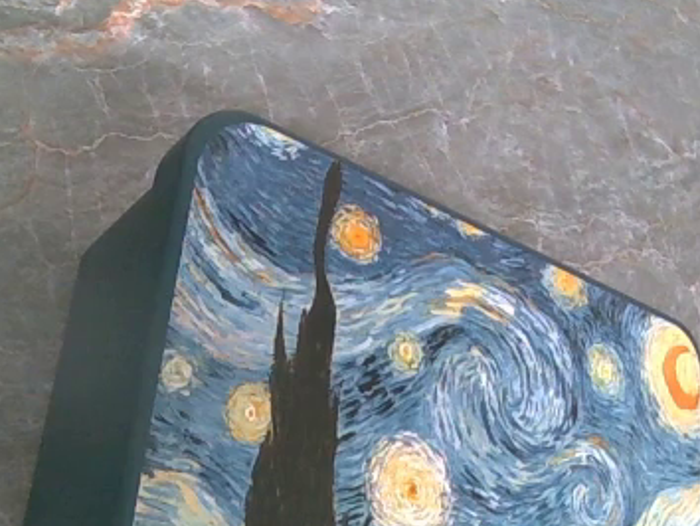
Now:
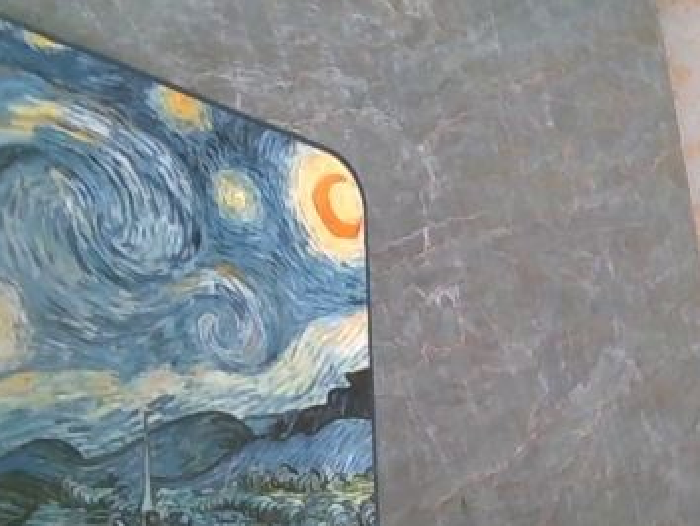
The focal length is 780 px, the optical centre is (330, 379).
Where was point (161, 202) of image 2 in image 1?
[549, 376]
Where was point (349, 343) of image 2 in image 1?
[687, 515]
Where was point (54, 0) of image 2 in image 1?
[400, 154]
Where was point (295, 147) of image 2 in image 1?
[650, 319]
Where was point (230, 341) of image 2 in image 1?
[596, 511]
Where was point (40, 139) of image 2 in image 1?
[465, 319]
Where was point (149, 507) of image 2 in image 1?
out of view
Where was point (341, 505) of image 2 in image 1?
out of view
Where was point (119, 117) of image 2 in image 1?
[521, 296]
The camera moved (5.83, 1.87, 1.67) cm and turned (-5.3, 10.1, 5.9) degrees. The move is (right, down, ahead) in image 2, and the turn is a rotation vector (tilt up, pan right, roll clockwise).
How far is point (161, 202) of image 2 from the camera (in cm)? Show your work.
Same point in image 1: (549, 376)
Lens distortion: small
With the camera's turn undone = (549, 376) rotated by (5.3, -10.1, -5.9) degrees = (402, 290)
Parallax in x = 402 - 161 = 241 px
Pixels from centre = 402 - 330 = 72 px
Depth = (focal length * move right - pixels from centre * move ahead) / parallax = (780 * 5.83 - 72 * 1.67) / 241 = (4547.4 - 120.24) / 241 = 4427.16 / 241 = 18.4 cm
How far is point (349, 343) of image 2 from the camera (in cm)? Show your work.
Same point in image 1: (687, 515)
Lens distortion: small
With the camera's turn undone = (687, 515) rotated by (5.3, -10.1, -5.9) degrees = (537, 408)
Parallax in x = 537 - 349 = 188 px
Pixels from centre = 537 - 330 = 207 px
Depth = (focal length * move right - pixels from centre * move ahead) / parallax = (780 * 5.83 - 207 * 1.67) / 188 = (4547.4 - 345.69) / 188 = 4201.71 / 188 = 22.3 cm
